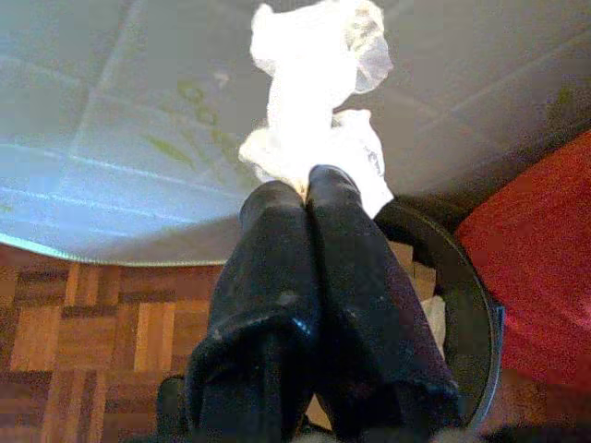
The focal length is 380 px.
How far does the spot at 513,330 lie from the point of view of this shot?
=> 15.8 inches.
How far does the spot at 109,59 lie from the point of view of this shot?
=> 7.6 inches.
How far does the spot at 122,149 lie from the point of view of this shot?
=> 11.2 inches.
How far does the spot at 126,355 lie from the point of view of this shot?
=> 27.7 inches.
How far does the spot at 140,43 lie from the point of view of this shot?
=> 7.2 inches.
How far does the spot at 505,106 lie from the point of view of this shot?
=> 9.7 inches.
depth of the spot at 491,58
=> Estimated at 7.9 inches.
How much is the distance from the spot at 126,355 to the spot at 513,330?
=> approx 25.5 inches
